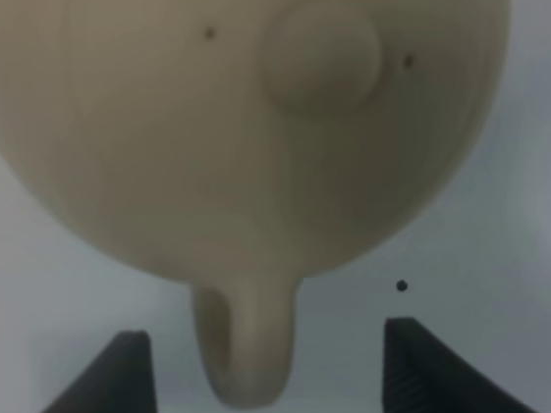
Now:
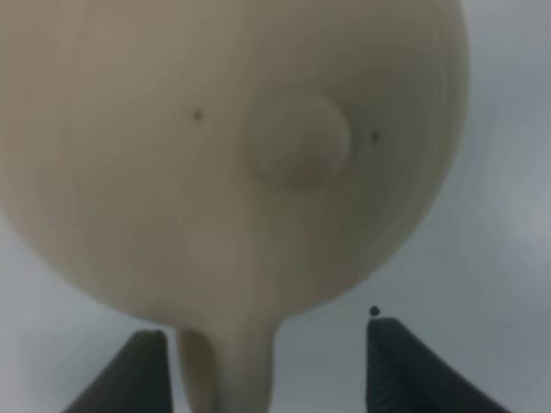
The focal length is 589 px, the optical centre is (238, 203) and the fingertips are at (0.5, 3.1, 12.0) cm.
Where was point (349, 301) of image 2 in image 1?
[372, 279]
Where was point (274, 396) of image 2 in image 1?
[294, 366]
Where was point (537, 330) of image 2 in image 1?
out of view
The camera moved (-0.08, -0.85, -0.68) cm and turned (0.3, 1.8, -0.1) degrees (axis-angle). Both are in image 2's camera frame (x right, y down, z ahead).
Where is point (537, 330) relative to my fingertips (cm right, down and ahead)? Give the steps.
Match in image 1: out of view, so can't triangulate
Depth by eye: about 20.4 cm
Right of the camera: about 10.2 cm
Down from the camera: about 4.3 cm
From the fingertips = (right, down, depth) - fingertips = (10.2, 4.3, 20.4) - (0.5, 3.1, 12.0) = (9.7, 1.2, 8.4) cm
Between the fingers? no
